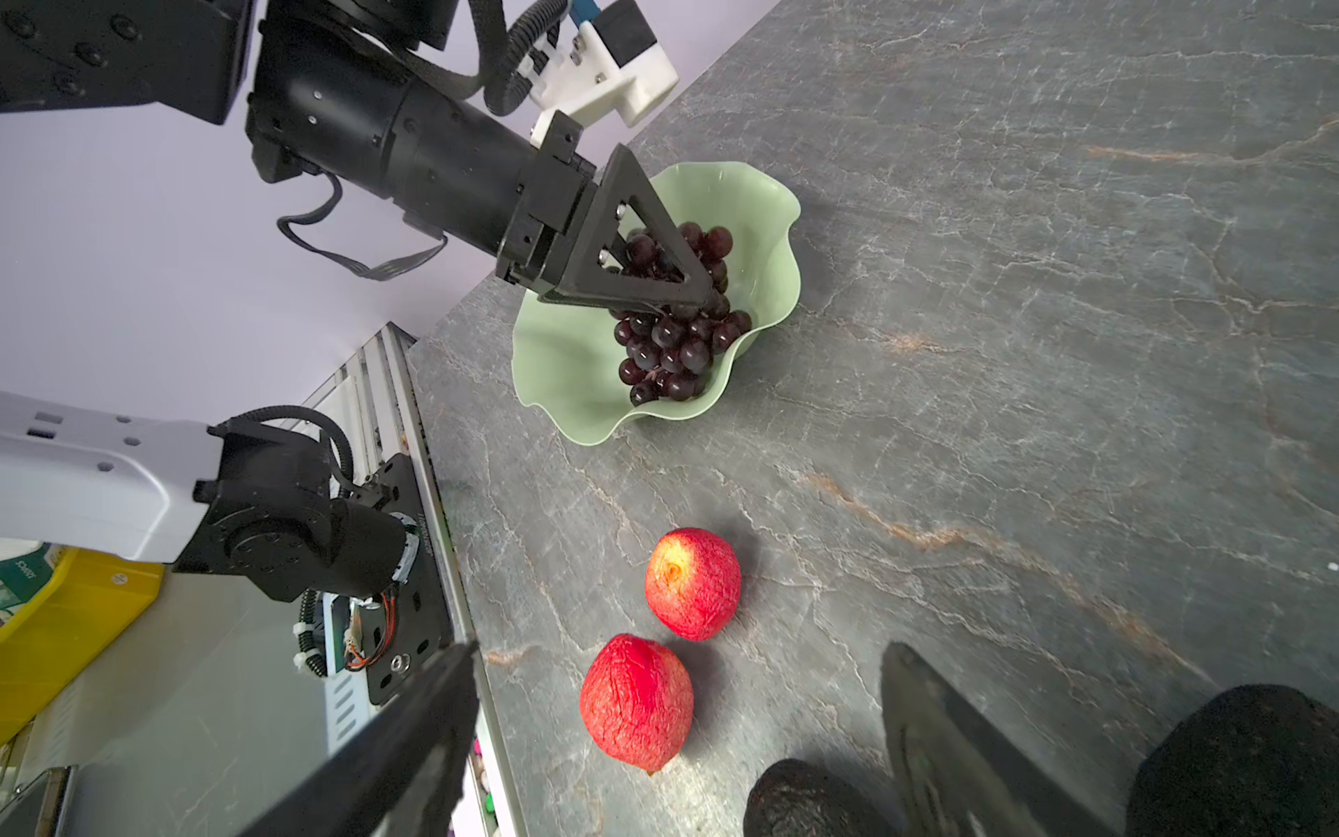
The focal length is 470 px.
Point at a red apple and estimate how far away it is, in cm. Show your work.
Pixel: (694, 565)
Edge pixels: (646, 574), (739, 593)
Span in the image = sqrt((739 - 646)^2 + (593 - 574)^2) = 95 px
True span: about 5.0 cm
Depth = focal length * true span / span in the image = 470 * 5.0 / 95 = 24.7 cm
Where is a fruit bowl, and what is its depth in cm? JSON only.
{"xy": [569, 356], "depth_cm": 38.7}
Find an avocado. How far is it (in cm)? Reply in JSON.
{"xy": [802, 803], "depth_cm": 18.2}
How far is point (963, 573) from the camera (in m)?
0.230
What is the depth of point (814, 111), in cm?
43.7
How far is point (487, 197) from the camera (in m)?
0.220
